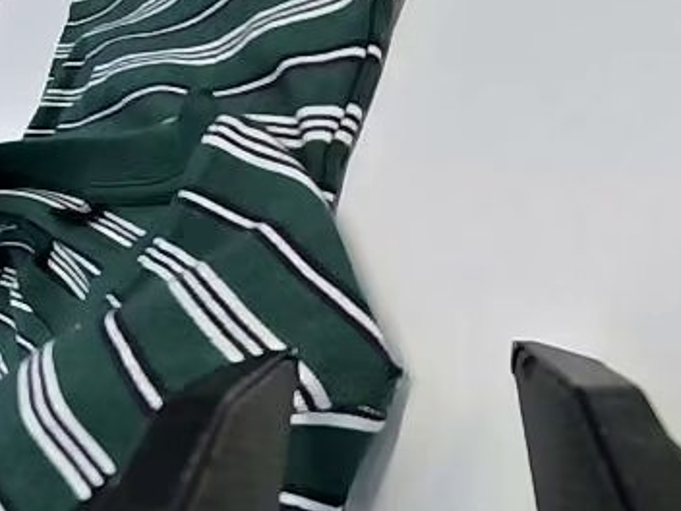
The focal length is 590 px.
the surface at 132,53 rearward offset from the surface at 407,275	7.7 inches
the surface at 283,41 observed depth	8.8 inches
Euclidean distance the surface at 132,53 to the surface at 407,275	10.1 inches
